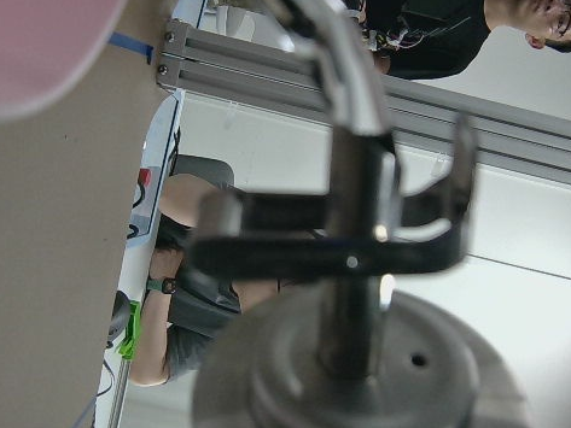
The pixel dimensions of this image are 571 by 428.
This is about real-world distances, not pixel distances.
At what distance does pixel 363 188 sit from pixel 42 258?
328 mm

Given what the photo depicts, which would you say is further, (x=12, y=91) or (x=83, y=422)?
(x=83, y=422)

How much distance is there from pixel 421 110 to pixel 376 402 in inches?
17.62

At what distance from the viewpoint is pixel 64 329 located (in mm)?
487

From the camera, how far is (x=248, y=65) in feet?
1.805

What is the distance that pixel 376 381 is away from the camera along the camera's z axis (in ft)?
0.509

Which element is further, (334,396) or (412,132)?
(412,132)

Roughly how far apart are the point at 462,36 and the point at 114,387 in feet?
4.139

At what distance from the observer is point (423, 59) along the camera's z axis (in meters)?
1.580

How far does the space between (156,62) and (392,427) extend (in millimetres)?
477

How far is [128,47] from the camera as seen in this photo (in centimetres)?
46.9

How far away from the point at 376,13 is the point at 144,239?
0.817 meters

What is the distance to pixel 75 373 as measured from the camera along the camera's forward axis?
551mm

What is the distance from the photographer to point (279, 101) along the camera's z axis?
55.7 centimetres

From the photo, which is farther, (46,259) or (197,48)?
(197,48)

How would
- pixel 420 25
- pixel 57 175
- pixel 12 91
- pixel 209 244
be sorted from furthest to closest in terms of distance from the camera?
pixel 420 25
pixel 57 175
pixel 209 244
pixel 12 91

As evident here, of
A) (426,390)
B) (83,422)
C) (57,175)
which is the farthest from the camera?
(83,422)

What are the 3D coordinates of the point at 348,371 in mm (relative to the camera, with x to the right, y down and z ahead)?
(17, 43, 154)

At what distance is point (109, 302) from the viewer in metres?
0.618

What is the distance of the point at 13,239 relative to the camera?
0.344 m

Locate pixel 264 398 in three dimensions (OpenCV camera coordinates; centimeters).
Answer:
(-0.6, 5.1, 15.4)

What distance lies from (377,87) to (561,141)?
1.645 feet

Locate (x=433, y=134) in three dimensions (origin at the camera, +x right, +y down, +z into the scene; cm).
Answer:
(14.9, -8.0, 56.1)
